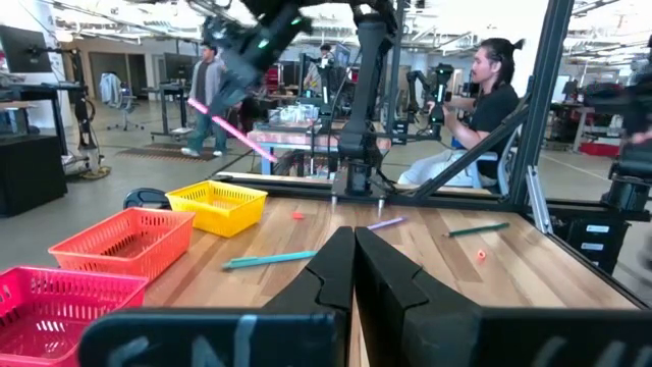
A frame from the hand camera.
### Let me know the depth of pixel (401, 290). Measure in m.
It's roughly 0.065 meters from the lens.

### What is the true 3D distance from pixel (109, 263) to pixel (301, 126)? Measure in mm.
Approximately 1589 millimeters.

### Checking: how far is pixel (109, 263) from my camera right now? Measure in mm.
Maybe 378 millimeters.

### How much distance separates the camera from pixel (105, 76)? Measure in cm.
About 444.4 centimeters from the camera.

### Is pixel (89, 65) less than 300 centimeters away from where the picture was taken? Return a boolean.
False

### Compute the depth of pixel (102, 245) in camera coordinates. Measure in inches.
About 17.9 inches.

